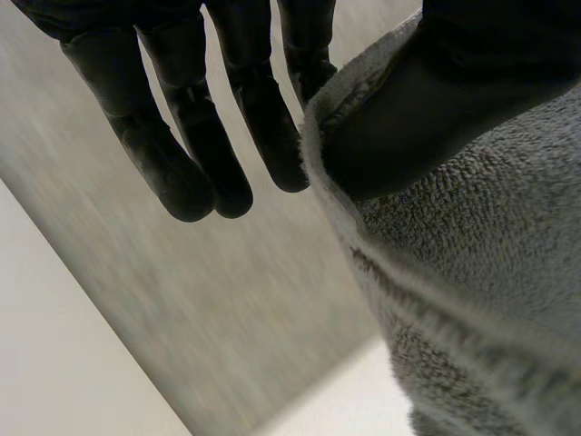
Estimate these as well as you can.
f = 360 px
Q: the point at <388, 391> vs the point at <174, 388>, which is further away
A: the point at <174, 388>
Q: Range to the point at <73, 168> in centimetres?
A: 68.5 cm
Q: How far off is the point at <324, 385> from whoever took this picture in centimetres?
A: 69.6 cm
Q: Less than 50 cm between the lens and the point at <221, 353>?
A: no
Q: Is the distance from the camera to the point at <37, 401> greater than the distance to the point at <182, 297>?
A: no
Q: Roughly how far is the point at <182, 297> from the point at <221, 353> in the actual scene in centimetres?
A: 13.5 cm
